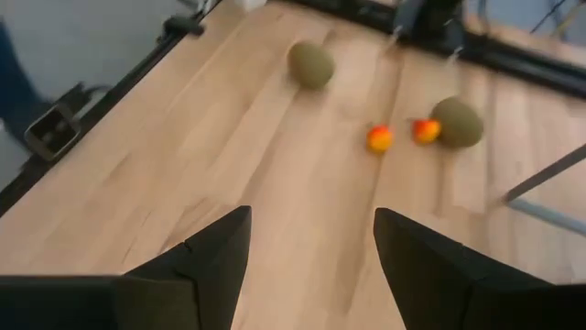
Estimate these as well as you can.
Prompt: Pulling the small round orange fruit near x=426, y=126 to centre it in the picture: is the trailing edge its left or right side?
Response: right

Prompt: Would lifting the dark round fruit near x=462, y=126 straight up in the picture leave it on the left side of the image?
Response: no

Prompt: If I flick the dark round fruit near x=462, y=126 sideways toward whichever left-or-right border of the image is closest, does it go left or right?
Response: right

